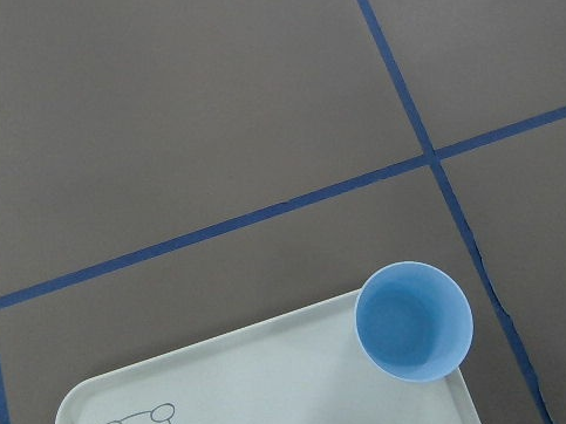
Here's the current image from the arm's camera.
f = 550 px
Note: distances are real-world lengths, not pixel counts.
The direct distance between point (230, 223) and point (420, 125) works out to 18.8 cm.
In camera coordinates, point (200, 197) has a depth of 47.5 cm.
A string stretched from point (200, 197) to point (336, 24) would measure 20.9 cm.
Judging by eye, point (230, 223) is 46.8 cm from the camera.
